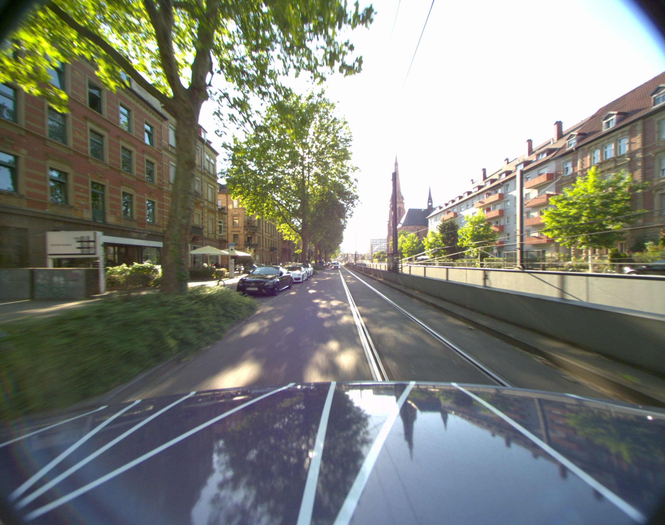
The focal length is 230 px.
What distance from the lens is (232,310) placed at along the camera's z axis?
20.7 ft

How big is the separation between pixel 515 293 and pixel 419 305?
10843mm

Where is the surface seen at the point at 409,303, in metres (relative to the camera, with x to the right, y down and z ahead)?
(2.83, 1.46, 8.79)

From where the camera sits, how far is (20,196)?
39.5ft

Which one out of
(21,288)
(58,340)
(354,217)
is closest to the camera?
(58,340)

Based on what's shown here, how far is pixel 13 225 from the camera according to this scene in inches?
460

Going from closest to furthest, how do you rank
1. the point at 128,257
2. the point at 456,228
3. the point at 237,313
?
the point at 237,313 → the point at 128,257 → the point at 456,228

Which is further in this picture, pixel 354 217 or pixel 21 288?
pixel 354 217

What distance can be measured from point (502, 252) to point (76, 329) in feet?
172

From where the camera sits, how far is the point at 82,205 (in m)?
14.9

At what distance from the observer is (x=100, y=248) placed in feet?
32.7

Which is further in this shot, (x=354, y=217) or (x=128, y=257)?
(x=354, y=217)

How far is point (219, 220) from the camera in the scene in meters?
32.2

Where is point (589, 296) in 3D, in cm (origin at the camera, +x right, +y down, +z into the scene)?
(1161, 141, 1059)

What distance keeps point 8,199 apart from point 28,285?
19.5 feet

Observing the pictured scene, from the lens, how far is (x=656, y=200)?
2206 centimetres

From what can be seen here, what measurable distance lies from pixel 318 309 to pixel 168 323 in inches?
180

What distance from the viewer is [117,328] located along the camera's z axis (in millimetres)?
3625

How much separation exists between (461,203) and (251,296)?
5909cm

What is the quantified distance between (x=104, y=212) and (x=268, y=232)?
38264 millimetres

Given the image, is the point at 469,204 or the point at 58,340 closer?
the point at 58,340

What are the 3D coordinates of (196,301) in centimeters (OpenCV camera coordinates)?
(-333, 88, 565)

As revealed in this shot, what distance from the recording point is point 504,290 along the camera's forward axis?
15984 mm
